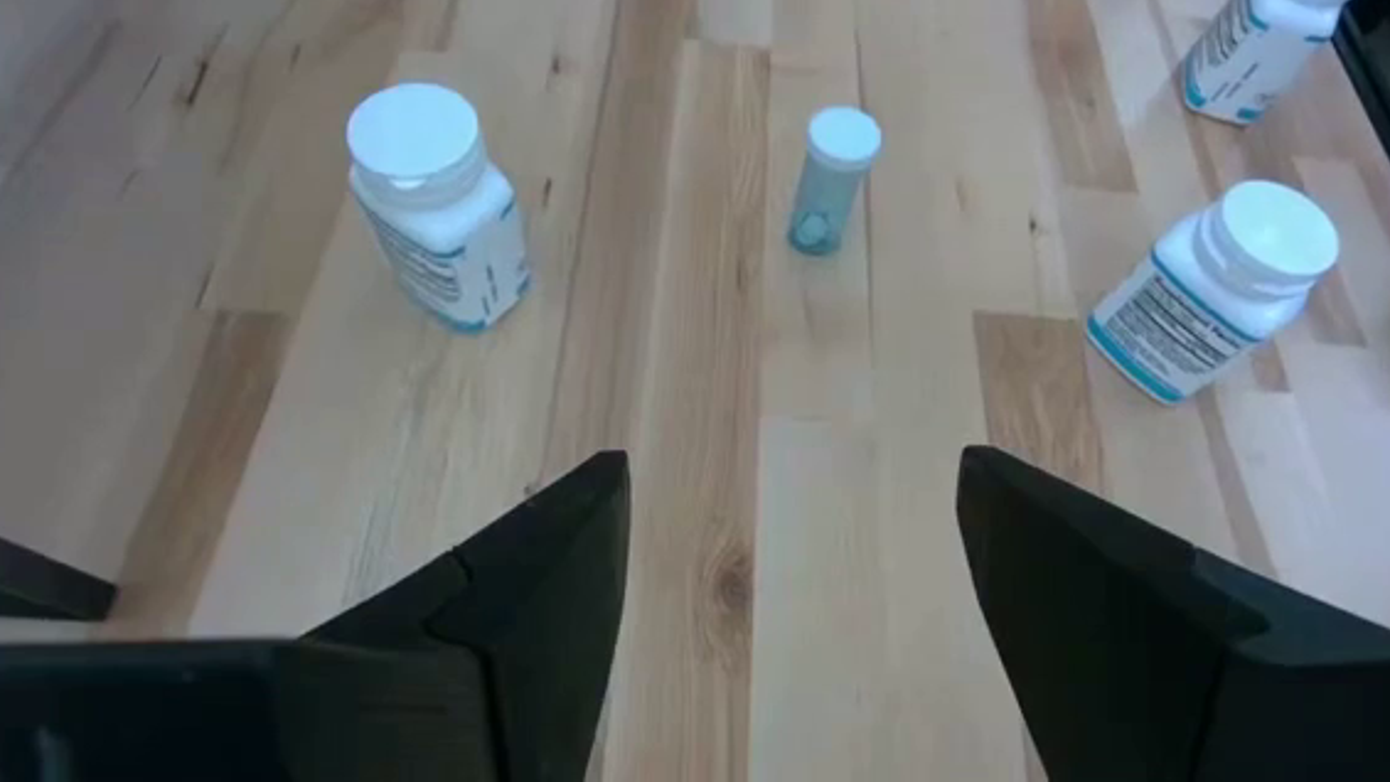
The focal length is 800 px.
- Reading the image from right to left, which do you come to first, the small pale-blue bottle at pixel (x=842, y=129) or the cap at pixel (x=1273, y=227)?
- The cap
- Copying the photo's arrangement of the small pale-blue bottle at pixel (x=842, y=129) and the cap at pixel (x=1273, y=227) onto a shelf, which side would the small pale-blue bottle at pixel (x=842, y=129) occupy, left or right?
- Left
